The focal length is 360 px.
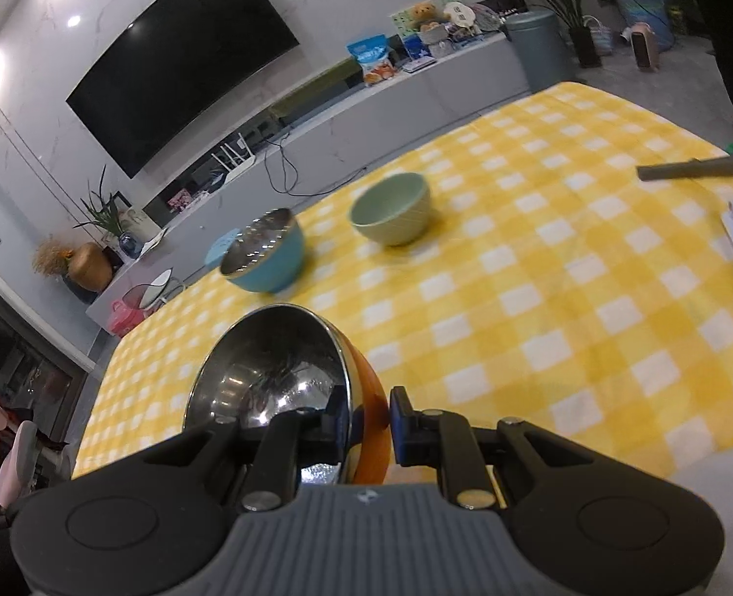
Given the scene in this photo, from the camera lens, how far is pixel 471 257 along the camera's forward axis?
343 mm

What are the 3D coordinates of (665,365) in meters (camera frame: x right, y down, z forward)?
(0.198, 0.043, 0.180)

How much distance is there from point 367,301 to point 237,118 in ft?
5.767

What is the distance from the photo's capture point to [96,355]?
7.168ft

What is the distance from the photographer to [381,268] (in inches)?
15.93

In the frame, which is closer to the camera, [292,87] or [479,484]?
[479,484]

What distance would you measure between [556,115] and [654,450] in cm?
47.3

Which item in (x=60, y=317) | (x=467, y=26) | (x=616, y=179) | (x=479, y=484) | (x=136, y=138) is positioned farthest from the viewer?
(x=60, y=317)

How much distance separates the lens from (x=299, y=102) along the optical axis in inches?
66.36

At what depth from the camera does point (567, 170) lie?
35.0cm

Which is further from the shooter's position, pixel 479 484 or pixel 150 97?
pixel 150 97

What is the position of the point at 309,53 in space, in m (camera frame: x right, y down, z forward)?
(-0.282, -1.215, 1.508)

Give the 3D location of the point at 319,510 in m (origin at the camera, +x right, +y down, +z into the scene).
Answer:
(-0.008, 0.036, 0.054)

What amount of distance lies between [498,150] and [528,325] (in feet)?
0.956

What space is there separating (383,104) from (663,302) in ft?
5.161

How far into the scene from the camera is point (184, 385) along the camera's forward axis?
0.464 metres

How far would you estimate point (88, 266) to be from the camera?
1904 millimetres

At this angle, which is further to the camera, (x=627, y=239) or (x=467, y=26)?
(x=467, y=26)

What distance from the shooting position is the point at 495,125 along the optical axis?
497 mm

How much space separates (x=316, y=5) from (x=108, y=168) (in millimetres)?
1492

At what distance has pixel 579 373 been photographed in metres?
0.215

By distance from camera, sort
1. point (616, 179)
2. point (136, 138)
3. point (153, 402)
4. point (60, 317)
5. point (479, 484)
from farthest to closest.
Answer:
1. point (60, 317)
2. point (136, 138)
3. point (153, 402)
4. point (616, 179)
5. point (479, 484)

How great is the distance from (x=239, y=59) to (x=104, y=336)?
2.190 m
